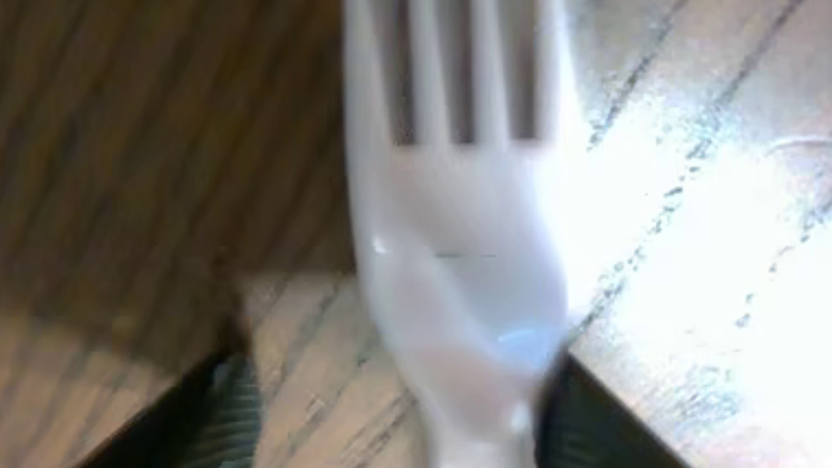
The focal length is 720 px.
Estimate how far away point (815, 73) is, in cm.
7.4
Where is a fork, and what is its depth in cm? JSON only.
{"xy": [477, 229], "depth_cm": 8.1}
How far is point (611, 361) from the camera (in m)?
0.092
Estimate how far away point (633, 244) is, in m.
0.084
